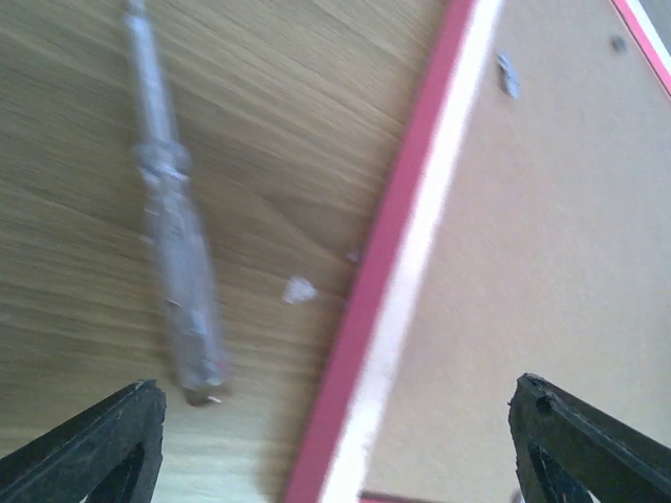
Of the point at <102, 459> and the point at <340, 297>, the one in front from the camera's view is the point at <102, 459>.
Of the two, the point at <605, 276> and the point at <174, 443>, the one nearest the camera is the point at <174, 443>.
From the lens, the point at <617, 78> is about 28.4 cm away.
